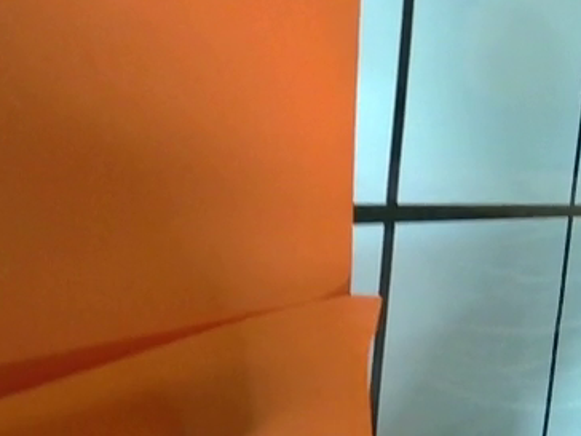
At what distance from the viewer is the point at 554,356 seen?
0.208 m

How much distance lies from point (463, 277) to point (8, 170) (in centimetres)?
11.5

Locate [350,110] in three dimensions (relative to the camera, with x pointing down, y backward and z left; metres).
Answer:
(-0.019, -0.116, -0.011)

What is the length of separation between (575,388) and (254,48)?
187 millimetres

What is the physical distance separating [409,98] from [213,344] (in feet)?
0.219

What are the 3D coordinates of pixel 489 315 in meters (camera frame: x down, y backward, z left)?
(0.026, -0.169, -0.052)

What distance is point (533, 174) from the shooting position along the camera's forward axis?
0.589 ft

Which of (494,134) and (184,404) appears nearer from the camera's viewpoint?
(184,404)

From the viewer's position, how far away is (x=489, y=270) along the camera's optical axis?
0.166 m

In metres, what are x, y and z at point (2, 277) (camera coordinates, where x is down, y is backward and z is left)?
(0.007, -0.071, 0.034)

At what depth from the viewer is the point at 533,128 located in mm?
176

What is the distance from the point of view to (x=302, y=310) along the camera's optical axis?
110 mm

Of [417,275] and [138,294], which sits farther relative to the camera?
[417,275]

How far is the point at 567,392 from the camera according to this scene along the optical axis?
0.725 ft

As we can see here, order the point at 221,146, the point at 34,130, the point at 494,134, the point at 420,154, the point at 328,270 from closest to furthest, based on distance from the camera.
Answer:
the point at 34,130 → the point at 221,146 → the point at 328,270 → the point at 420,154 → the point at 494,134

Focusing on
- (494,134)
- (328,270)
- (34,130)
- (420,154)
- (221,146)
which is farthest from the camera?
(494,134)

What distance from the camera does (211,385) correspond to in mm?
95

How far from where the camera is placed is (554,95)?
7.26 inches

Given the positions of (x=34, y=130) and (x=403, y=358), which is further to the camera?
(x=403, y=358)

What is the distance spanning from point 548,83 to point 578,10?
28mm

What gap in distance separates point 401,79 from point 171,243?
0.206 ft

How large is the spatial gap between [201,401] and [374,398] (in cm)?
5.1

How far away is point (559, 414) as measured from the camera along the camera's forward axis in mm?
218
